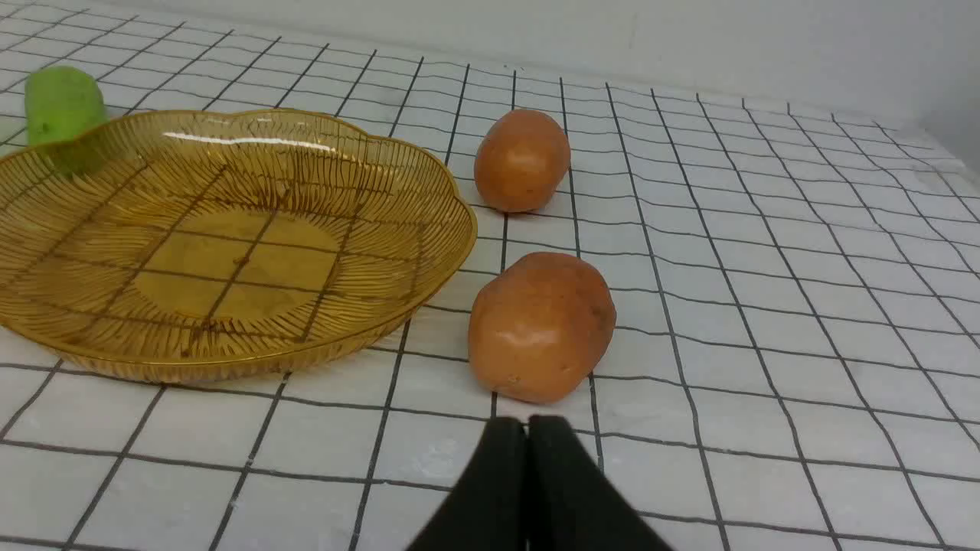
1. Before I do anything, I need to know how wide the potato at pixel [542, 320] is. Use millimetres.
64 millimetres.
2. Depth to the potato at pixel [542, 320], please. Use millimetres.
298 millimetres.
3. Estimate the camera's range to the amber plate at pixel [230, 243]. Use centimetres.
40.1 centimetres.
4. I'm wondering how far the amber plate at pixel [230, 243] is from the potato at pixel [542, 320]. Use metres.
0.206 metres.
